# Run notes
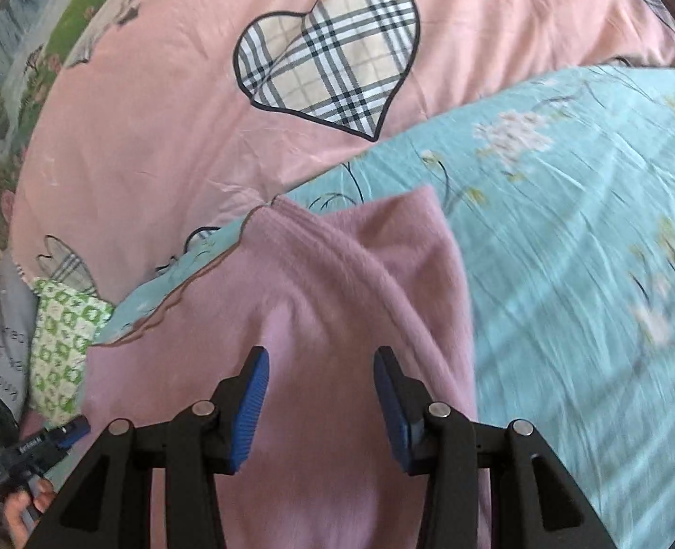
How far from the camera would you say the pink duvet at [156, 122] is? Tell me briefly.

Estimated at 0.232 m.

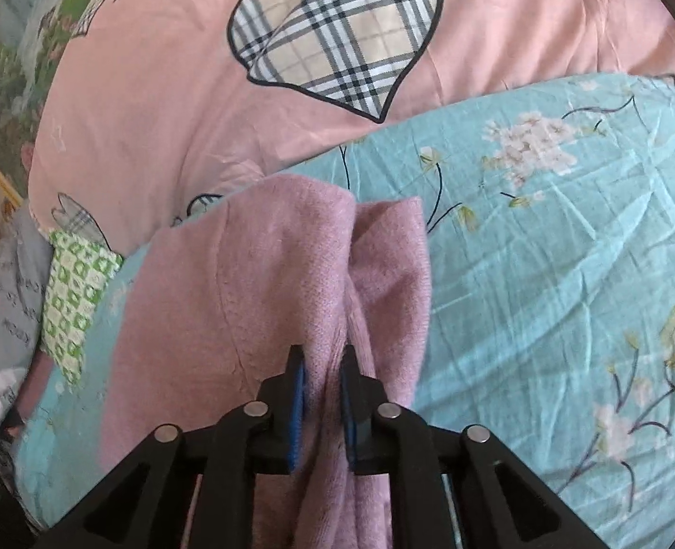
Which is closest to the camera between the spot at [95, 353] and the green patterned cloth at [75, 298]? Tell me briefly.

Looks like the spot at [95, 353].

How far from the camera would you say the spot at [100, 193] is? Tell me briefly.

It's 0.326 m away.

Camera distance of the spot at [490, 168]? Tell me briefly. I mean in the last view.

Close to 0.150 m.

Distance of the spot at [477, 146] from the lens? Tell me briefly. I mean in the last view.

0.161 m.

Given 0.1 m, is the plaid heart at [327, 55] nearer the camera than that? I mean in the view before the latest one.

no

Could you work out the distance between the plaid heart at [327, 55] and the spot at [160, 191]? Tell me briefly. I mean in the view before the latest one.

Looks like 0.236 m.

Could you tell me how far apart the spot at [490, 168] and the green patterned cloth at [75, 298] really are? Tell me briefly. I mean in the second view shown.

They're about 0.707 m apart.

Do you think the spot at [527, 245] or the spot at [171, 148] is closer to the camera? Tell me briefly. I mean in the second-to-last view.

The spot at [527, 245] is nearer the lens.

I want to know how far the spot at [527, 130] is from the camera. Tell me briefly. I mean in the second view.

Its depth is about 0.146 m.

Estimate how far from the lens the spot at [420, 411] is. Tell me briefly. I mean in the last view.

Roughly 0.120 m from the viewpoint.

